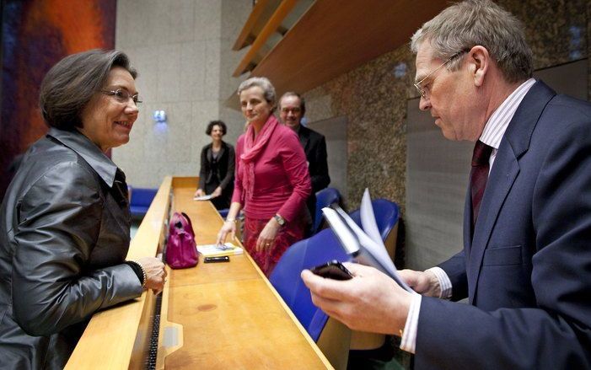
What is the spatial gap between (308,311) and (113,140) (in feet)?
3.30

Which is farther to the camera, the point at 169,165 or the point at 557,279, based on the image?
the point at 169,165

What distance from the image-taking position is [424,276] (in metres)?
1.11

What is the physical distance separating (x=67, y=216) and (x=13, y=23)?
22.4 feet

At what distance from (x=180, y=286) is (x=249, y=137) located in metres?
1.27

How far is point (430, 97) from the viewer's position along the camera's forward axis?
105 centimetres

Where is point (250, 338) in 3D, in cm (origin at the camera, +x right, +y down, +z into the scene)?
(-14, 49, 115)

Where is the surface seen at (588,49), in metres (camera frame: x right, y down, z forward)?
(1.14, -0.53, 1.39)

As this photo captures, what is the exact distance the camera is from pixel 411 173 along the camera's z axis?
2.57 metres

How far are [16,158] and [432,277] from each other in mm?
5379

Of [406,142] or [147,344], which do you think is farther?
[406,142]

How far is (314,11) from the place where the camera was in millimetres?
2014

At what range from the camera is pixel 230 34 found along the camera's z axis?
852 cm

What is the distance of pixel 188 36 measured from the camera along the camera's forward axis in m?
8.68

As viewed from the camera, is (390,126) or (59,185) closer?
(59,185)

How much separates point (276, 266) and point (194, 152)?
7.42 m

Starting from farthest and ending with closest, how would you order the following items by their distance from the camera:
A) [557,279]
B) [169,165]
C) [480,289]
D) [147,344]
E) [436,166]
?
1. [169,165]
2. [436,166]
3. [147,344]
4. [480,289]
5. [557,279]

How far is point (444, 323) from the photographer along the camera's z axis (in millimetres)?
667

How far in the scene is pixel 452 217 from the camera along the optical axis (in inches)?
87.4

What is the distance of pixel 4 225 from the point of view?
1.03 meters

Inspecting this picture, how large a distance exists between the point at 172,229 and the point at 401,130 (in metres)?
1.76

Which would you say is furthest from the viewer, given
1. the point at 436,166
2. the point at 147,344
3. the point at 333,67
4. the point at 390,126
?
the point at 333,67

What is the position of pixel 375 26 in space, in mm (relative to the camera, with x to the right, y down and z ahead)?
(487, -963, 2166)
